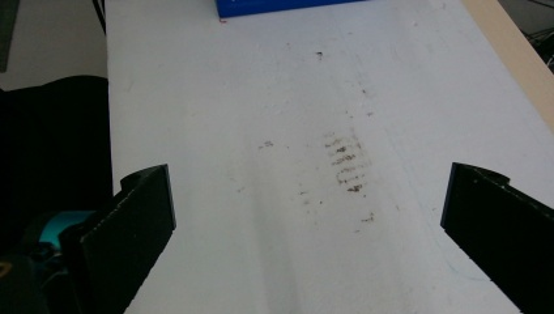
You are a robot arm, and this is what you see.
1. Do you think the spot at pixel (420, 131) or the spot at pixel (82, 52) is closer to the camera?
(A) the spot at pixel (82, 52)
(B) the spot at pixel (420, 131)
(B)
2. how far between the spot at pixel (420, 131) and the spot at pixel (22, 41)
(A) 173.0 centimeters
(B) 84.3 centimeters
(A)
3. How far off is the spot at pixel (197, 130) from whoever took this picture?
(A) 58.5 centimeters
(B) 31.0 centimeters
(B)
